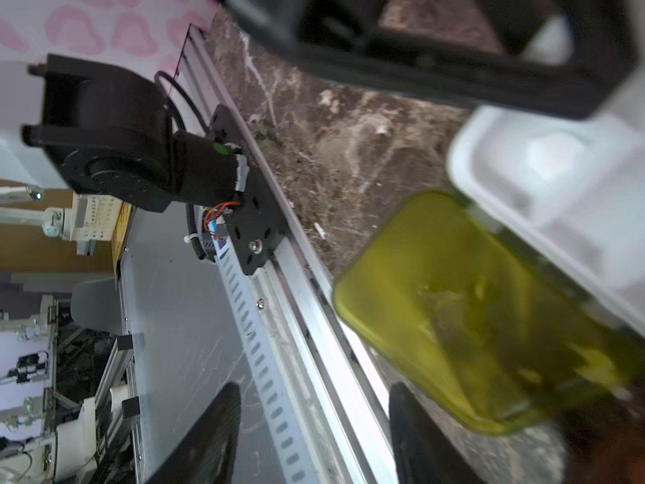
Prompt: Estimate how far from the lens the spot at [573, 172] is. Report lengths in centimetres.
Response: 9.8 centimetres, roughly.

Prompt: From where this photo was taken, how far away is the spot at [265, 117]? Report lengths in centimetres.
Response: 27.4 centimetres from the camera.

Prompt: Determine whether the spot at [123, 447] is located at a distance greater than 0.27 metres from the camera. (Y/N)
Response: Y

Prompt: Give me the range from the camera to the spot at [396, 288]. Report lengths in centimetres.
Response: 16.4 centimetres from the camera.

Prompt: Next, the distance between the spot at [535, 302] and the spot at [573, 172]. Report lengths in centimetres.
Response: Around 5.2 centimetres.

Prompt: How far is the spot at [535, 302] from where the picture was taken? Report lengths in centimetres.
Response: It's about 12.0 centimetres away.

